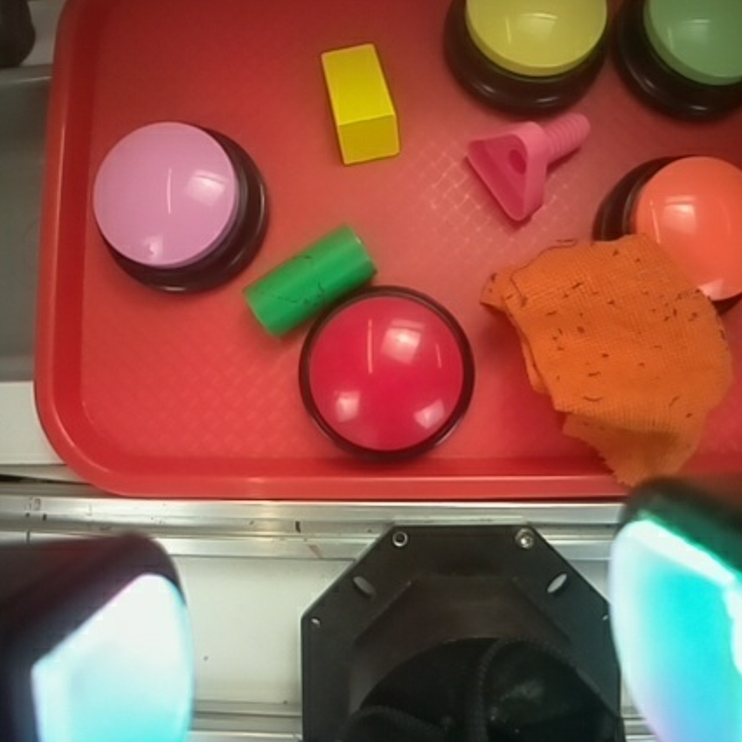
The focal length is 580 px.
If this photo were rotated 180 degrees, which side would the yellow button at (534, 18) be on, right or left?
Answer: left
Tallying items from right to left across the image, does the yellow button at (534, 18) get tallied before the orange button at (699, 228)?
Answer: no
Viewed from the camera, which direction does the small yellow wedge block at (358, 101) move if it trades places with the orange button at (699, 228): left or right?
Answer: right
